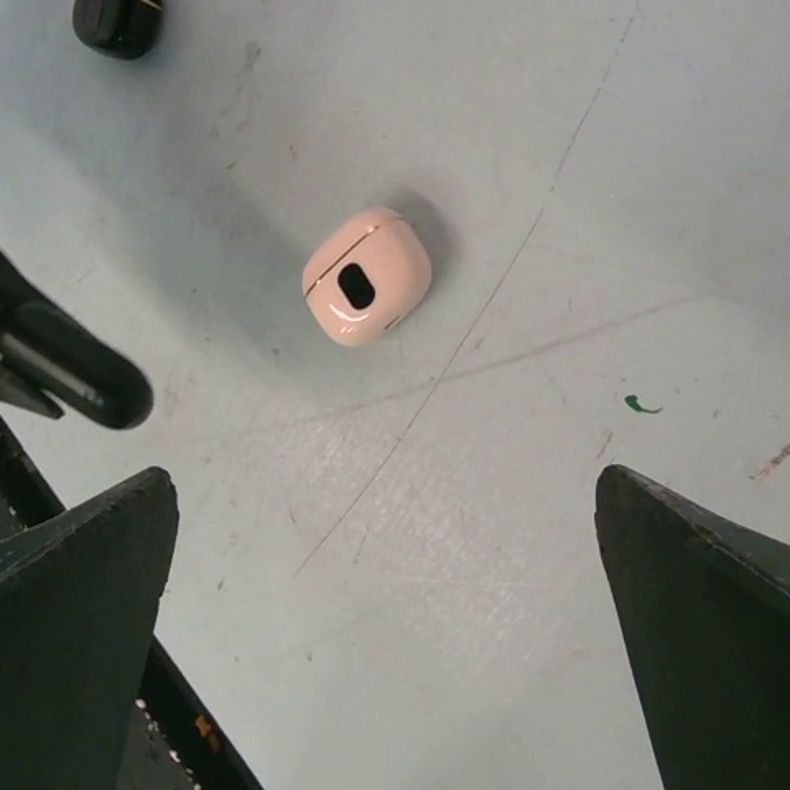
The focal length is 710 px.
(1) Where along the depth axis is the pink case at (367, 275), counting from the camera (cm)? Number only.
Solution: 27.3
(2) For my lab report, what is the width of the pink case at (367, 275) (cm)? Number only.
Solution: 5.2
